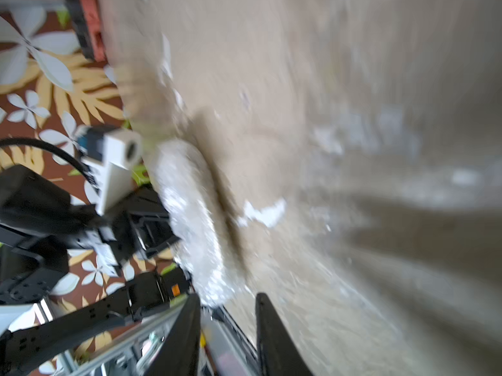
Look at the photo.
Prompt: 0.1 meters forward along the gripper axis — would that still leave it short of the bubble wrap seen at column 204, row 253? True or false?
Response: false

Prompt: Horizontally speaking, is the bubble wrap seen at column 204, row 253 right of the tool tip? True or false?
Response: false

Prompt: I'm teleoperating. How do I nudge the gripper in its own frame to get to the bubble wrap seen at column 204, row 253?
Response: 0.019 meters to the left; 0.050 meters down; 0.083 meters forward

